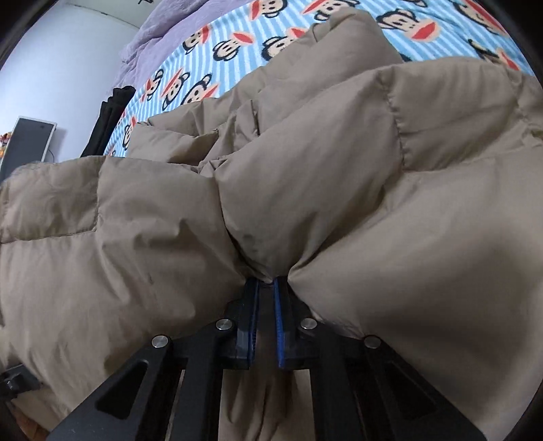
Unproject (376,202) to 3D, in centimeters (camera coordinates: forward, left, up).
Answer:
(8.3, -4.9, 1.3)

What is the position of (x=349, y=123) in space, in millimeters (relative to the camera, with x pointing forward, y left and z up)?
(72, -34, 44)

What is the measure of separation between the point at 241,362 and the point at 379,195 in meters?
0.09

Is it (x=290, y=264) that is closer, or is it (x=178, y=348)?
(x=178, y=348)

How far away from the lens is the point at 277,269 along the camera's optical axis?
111 millimetres

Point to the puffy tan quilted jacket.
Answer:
(305,190)

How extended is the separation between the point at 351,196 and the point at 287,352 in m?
0.07

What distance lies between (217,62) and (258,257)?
21.5cm

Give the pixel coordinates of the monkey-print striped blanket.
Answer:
(217, 51)

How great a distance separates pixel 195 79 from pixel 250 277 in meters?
0.22

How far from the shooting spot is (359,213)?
85 millimetres

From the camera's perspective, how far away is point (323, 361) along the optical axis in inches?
2.28

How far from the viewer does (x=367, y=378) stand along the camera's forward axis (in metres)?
0.05

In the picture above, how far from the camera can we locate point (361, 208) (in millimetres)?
84

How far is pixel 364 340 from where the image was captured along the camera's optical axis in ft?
0.23

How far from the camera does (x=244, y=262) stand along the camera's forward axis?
11.6 centimetres

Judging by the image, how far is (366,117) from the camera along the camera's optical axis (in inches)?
2.79

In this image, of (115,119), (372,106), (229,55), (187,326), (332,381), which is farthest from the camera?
(115,119)

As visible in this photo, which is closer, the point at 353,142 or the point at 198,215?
the point at 353,142
